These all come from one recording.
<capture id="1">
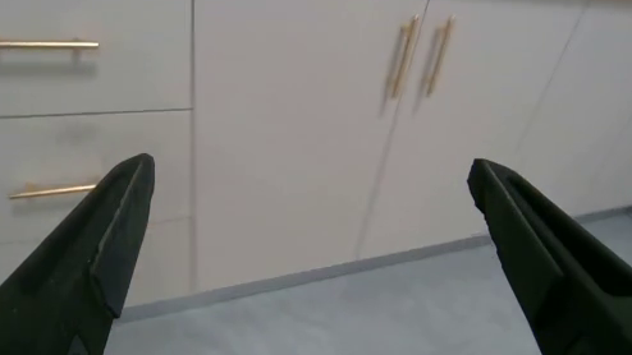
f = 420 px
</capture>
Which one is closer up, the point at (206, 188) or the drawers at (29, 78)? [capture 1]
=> drawers at (29, 78)
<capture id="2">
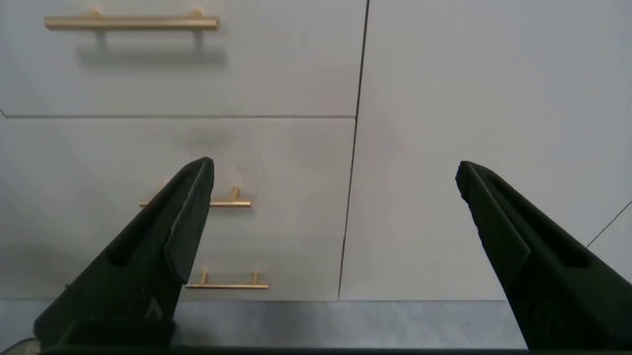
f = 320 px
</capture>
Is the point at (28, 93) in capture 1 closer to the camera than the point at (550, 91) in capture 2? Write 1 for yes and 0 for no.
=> 0
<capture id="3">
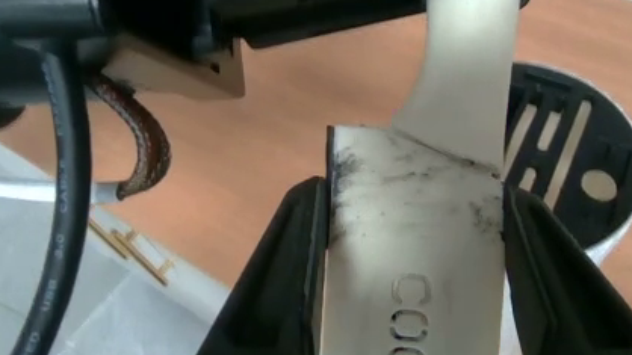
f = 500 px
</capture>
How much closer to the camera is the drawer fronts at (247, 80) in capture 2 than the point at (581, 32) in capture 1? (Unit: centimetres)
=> 61.2
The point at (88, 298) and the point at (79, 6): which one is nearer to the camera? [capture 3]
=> point at (79, 6)
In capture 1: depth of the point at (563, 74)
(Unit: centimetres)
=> 99.5
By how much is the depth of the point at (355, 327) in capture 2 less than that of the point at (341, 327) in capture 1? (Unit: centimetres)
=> 30.6
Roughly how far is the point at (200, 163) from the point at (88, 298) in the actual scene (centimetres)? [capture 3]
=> 90.5
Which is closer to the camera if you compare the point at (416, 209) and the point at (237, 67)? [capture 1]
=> point at (237, 67)
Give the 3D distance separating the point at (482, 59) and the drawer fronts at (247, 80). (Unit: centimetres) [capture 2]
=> 22.7
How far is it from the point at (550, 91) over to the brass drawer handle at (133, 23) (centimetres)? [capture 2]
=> 39.5
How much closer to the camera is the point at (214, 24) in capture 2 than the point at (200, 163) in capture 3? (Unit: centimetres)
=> 33.6
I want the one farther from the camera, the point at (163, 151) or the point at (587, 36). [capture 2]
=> point at (163, 151)
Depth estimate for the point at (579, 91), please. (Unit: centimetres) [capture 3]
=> 27.9
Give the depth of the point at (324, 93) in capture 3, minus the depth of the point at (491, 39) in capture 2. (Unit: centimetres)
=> 35.7
